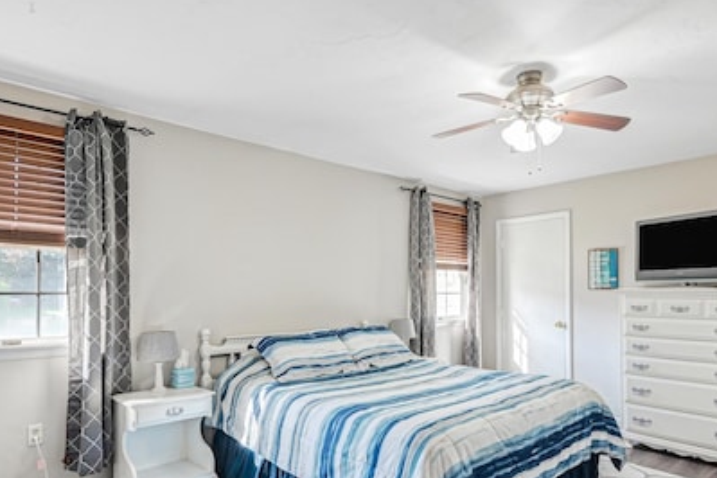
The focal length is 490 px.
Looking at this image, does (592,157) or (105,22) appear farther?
(592,157)

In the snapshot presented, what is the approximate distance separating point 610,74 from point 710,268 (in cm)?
210

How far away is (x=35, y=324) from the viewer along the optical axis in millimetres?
3012

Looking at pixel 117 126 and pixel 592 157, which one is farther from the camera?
pixel 592 157

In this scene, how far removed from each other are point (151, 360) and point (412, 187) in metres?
3.02

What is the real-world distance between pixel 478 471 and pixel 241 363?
1919mm

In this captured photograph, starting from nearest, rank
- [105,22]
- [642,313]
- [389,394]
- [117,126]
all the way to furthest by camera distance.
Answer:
[105,22] → [389,394] → [117,126] → [642,313]

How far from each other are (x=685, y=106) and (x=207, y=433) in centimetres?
383

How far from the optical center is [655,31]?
2.23m

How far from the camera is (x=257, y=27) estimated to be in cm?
233

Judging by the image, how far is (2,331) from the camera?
2.91 meters

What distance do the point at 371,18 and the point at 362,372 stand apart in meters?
2.29

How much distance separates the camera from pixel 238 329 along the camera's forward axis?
376cm

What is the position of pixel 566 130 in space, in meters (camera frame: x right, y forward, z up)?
(1.52, 3.56, 0.78)

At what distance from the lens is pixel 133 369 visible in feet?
10.6

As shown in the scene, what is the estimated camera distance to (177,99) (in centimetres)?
318

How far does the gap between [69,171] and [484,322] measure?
443cm

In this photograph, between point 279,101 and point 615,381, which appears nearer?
point 279,101

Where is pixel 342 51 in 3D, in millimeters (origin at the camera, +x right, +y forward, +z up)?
(-73, 2506, 911)

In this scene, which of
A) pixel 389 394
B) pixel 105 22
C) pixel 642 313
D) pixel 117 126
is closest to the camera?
pixel 105 22

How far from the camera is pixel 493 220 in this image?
5.75 m

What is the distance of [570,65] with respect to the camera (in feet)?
8.35

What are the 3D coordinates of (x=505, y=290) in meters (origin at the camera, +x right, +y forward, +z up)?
(1.73, 5.57, -0.61)
